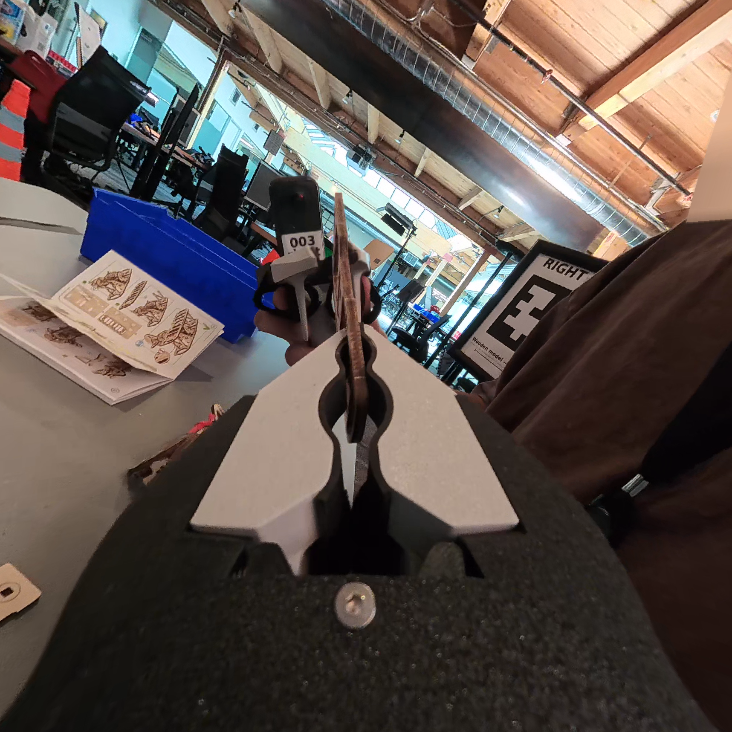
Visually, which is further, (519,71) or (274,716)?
(519,71)

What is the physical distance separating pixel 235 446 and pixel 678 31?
390.9 cm

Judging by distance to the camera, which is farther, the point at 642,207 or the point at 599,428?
the point at 642,207

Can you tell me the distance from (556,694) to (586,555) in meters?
0.025

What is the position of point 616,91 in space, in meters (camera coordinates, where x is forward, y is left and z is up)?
(2.782, -1.992, 2.187)

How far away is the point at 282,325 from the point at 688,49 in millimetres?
3456

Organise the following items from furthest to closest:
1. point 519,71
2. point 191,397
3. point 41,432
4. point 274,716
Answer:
1. point 519,71
2. point 191,397
3. point 41,432
4. point 274,716

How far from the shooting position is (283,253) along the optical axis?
1.082ft

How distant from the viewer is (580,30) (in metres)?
2.893

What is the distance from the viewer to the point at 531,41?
3.212 m

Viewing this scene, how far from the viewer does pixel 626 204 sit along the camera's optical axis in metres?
3.465

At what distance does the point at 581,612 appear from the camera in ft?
0.174

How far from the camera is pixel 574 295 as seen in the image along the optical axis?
1.289 ft

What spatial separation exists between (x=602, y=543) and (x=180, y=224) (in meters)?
0.818

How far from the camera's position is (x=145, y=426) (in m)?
0.307

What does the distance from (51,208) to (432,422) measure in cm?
83.8

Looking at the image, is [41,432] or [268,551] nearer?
[268,551]

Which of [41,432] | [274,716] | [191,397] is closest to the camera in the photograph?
[274,716]

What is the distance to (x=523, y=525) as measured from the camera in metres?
0.065

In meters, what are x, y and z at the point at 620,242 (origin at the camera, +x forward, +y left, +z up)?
(3.850, -2.795, 1.361)

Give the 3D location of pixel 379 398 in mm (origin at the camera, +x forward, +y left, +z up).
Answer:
(102, -4, -10)

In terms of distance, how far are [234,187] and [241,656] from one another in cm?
250.7

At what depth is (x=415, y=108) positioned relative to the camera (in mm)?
3738
